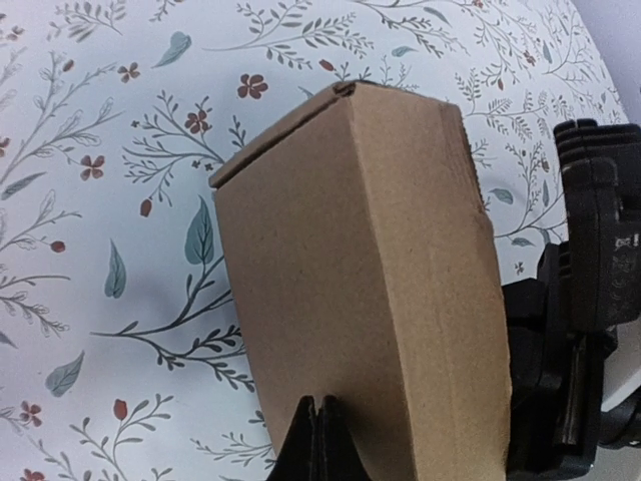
### If I'm looking through this camera, how far away is the box at (371,291)?
A. 0.317m
B. 0.154m
C. 0.075m
C

### Does the table at (111,150) lie beyond 0.11m of the camera?
A. Yes
B. No
A

### Tell me the depth offset from the spot at (376,254) to the spot at (274,40).
A. 0.025m
B. 0.064m
C. 0.040m
D. 0.104m
D

### Give me the range from the camera to the spot at (309,177).
A. 0.058m
B. 0.039m
C. 0.085m
D. 0.125m
C

